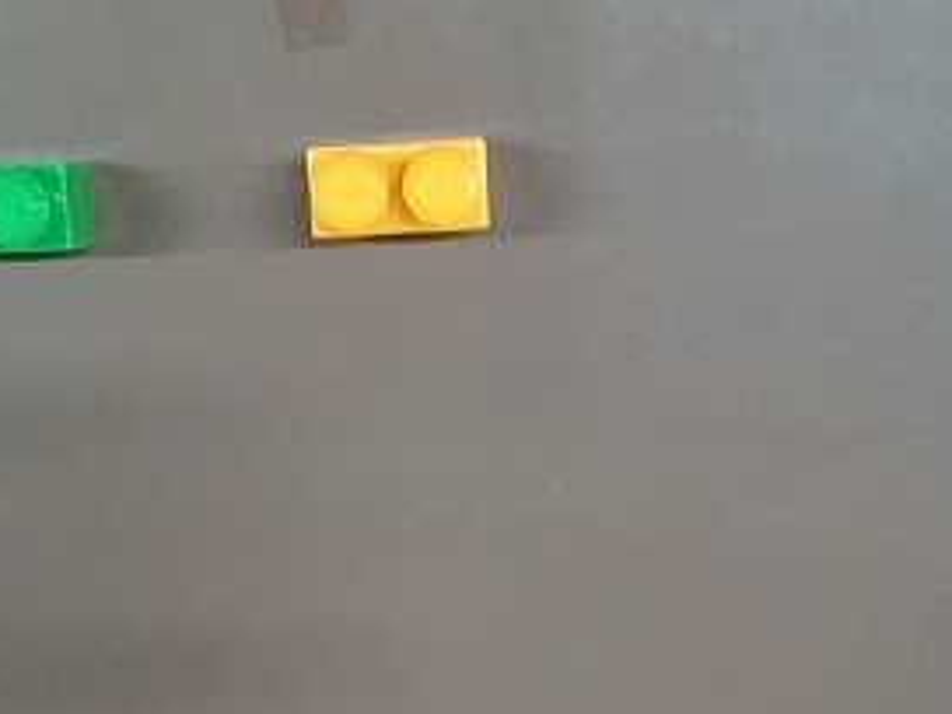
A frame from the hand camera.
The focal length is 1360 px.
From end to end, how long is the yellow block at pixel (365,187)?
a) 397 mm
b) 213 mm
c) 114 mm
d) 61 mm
d
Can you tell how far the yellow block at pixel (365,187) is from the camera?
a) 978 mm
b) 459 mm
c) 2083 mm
b
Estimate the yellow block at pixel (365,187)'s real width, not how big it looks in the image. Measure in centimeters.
3.0 cm.
